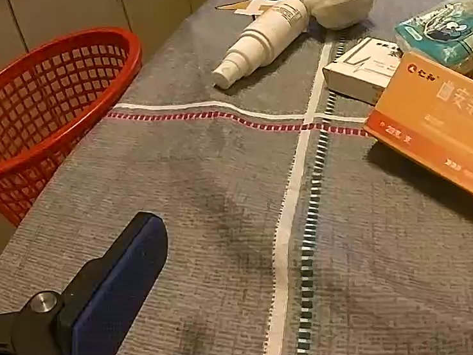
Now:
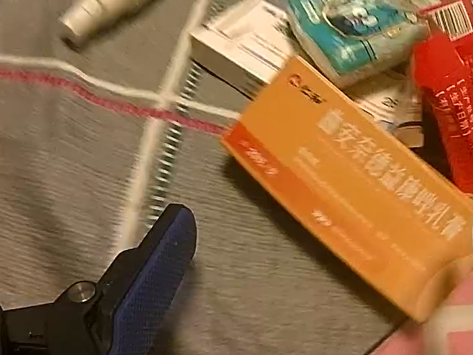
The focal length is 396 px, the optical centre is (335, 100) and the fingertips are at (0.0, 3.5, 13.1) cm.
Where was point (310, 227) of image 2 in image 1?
[445, 174]
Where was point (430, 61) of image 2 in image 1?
out of view
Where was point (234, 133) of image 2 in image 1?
[372, 118]
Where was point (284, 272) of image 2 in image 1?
[430, 223]
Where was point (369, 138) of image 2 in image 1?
out of view
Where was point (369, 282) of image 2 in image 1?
out of view
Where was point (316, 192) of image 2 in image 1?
[445, 147]
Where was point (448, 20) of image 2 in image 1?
out of view
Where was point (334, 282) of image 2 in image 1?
out of view
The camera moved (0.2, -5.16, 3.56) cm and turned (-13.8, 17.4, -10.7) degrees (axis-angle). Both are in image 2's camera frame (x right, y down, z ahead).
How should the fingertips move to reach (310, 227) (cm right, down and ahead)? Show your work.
Same point in image 1: (445, 174)
Lens distortion: small
With the camera's turn undone = (445, 174) rotated by (13.8, -17.4, 10.7) degrees = (315, 84)
Shift in y = 84 - 227 = -143 px
Pixels from centre = 84 - 100 = -16 px
Depth = (focal length * move down - pixels from centre * move ahead) / shift = (396 * (-5.16) - (-16) * 3.56) / (-143) = (-2043.36 - (-56.96)) / (-143) = -1986.4 / (-143) = 13.9 cm
Right of the camera: about -0.9 cm
Down from the camera: about 4.6 cm
From the fingertips = (right, down, depth) - fingertips = (-0.9, 4.6, 13.9) - (0.0, 3.5, 13.1) = (-0.9, 1.1, 0.8) cm
If I closed now, would that point be between the fingertips? maybe
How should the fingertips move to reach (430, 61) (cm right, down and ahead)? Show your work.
Same point in image 1: out of view, so can't triangulate
Depth: about 14.7 cm
Right of the camera = (x - centre x) * depth / focal length = (430 - 335) * 14.7 / 396 = 3.5 cm
Down from the camera = (y - centre y) * depth / focal length = (61 - 100) * 14.7 / 396 = -1.4 cm
From the fingertips = (right, down, depth) - fingertips = (3.5, -1.4, 14.7) - (0.0, 3.5, 13.1) = (3.5, -4.9, 1.6) cm
If I closed now, would that point be between the fingertips? no
